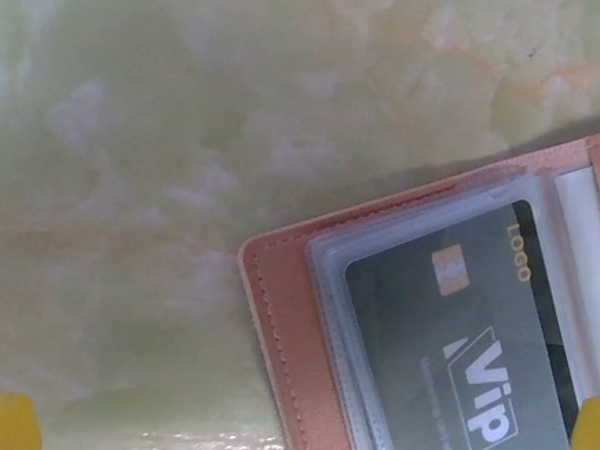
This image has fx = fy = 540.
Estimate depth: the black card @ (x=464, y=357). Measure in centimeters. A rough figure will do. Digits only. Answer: 14
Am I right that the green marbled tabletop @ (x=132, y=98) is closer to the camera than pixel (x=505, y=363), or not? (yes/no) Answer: Yes.
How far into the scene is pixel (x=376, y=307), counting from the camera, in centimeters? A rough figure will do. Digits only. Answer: 13
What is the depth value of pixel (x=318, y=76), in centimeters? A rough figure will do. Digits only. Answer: 13
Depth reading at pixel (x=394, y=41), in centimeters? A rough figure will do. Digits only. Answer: 14
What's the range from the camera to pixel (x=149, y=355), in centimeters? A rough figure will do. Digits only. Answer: 12
